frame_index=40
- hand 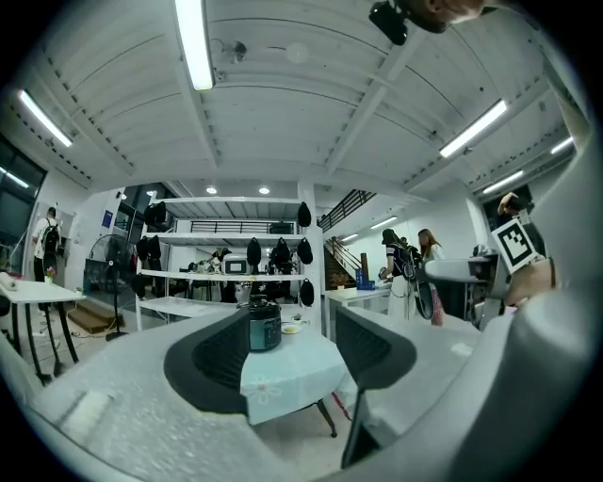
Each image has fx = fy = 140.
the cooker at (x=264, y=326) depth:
0.61 m.
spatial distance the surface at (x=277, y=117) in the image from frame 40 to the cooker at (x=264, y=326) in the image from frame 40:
2.16 m.
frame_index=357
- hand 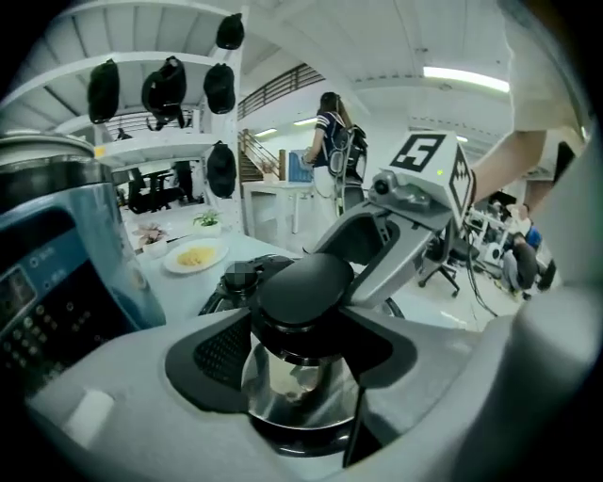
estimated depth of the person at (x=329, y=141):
0.92 m.
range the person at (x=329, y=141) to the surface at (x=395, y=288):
1.13 m.
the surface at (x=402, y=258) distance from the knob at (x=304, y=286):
0.08 m.
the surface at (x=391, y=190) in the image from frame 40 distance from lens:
2.80 m.
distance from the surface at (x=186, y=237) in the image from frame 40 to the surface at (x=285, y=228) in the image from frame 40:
1.15 m.
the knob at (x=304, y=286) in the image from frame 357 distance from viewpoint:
0.10 m.
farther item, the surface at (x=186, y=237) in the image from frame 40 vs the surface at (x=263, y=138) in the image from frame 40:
The surface at (x=263, y=138) in the image from frame 40.
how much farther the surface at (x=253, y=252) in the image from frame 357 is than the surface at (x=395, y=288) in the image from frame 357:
0.22 m.
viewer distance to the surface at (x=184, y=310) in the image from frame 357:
0.16 m.
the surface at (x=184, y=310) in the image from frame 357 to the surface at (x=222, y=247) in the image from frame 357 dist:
0.19 m.
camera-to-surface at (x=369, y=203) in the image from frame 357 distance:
0.17 m.
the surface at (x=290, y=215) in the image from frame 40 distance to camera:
2.06 m.
